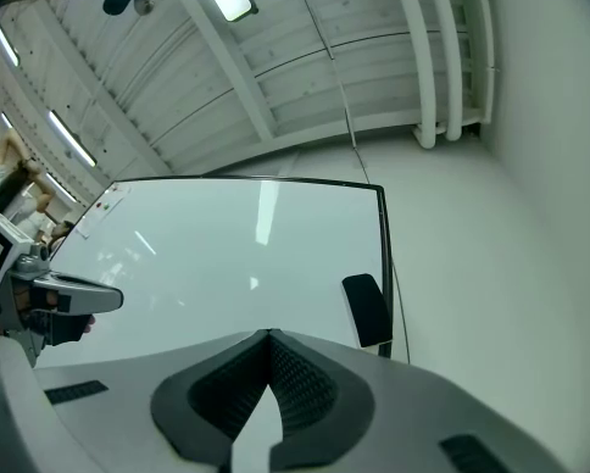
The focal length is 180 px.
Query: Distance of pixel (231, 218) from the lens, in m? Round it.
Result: Close to 0.43 m.
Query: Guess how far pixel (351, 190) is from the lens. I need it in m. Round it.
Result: 0.47 m, roughly.
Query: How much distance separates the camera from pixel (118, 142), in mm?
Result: Roughly 1773 mm from the viewpoint.
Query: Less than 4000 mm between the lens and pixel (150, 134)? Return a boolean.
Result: true
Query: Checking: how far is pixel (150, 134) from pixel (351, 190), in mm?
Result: I'd say 2523 mm.
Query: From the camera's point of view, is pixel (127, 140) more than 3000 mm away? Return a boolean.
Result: false
